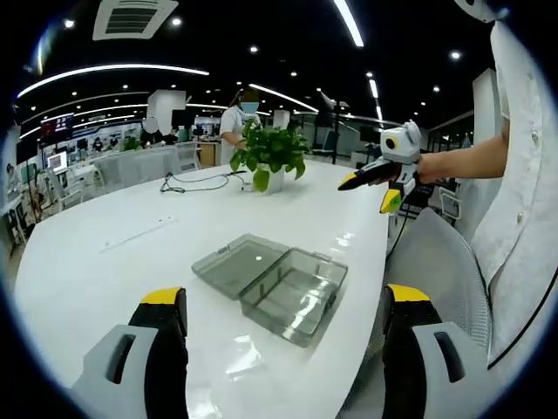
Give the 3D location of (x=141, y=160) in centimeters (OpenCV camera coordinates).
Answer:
(-88.0, -30.0, 86.6)

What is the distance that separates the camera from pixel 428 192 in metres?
2.145

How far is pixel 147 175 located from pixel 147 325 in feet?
3.923

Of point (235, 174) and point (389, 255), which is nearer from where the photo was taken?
point (389, 255)

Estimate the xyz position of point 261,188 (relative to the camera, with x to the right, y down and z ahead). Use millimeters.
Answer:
(-87, -81, 731)

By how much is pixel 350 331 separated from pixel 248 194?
643 millimetres

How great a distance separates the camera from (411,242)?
33.7 centimetres

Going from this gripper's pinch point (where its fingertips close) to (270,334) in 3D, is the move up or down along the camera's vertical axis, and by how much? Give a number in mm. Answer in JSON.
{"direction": "down", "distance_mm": 119}

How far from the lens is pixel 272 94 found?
4910 mm

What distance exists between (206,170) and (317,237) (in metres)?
0.986

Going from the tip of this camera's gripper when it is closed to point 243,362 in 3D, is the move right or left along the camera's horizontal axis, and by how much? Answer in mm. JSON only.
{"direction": "left", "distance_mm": 53}

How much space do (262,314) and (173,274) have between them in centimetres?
20.6

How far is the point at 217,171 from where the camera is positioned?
3.713ft

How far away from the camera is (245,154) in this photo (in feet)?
2.388

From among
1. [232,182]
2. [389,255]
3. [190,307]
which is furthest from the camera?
[232,182]

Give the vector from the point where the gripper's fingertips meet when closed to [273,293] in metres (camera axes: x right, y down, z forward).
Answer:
(-0.020, 0.087, 0.174)

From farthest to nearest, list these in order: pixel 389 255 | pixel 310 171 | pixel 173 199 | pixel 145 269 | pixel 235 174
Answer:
pixel 310 171, pixel 235 174, pixel 173 199, pixel 389 255, pixel 145 269

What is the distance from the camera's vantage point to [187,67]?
300.8cm

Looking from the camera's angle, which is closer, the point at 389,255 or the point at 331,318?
the point at 331,318

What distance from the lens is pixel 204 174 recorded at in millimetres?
1064

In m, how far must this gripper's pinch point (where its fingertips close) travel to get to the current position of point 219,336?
0.172

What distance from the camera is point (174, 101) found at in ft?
13.452

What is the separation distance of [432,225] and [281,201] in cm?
53.1

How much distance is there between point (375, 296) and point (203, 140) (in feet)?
16.467

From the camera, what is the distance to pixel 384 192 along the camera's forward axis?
0.993m

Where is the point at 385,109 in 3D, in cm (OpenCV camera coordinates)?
(323.4, -310.6, 450.8)

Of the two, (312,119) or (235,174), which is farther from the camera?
(312,119)
